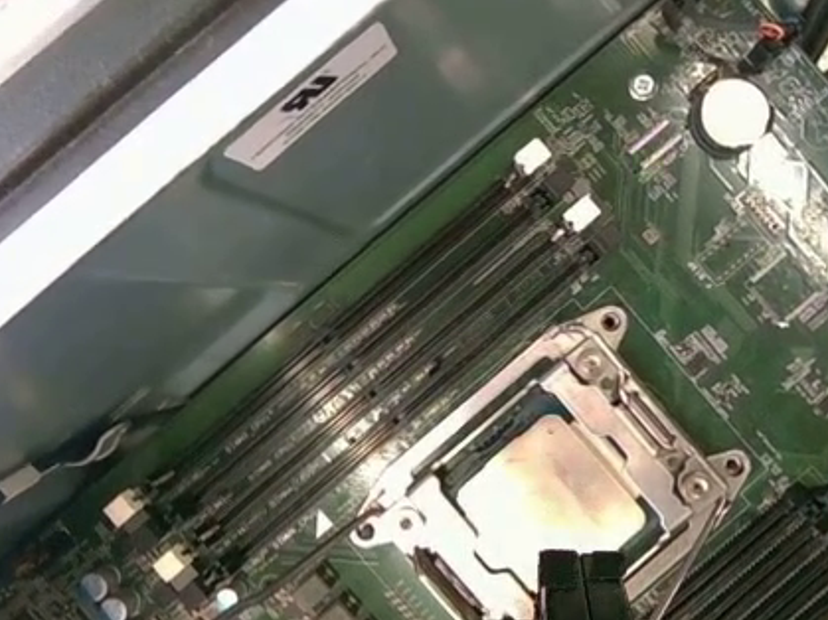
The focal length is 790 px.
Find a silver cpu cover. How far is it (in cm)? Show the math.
Position in the image: (558, 455)
Edge pixels: (440, 594), (661, 406)
Size in the image = sqrt((661 - 440)^2 + (594 - 406)^2) = 290 px
Actual size: about 8.3 cm
Distance from the camera = focal length * actual size / size in the image = 790 * 8.3 / 290 = 22.6 cm
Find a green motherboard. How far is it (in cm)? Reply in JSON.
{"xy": [811, 334], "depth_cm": 23.1}
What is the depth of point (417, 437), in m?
0.23
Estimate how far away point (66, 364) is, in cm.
14.2
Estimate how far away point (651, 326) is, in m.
0.23
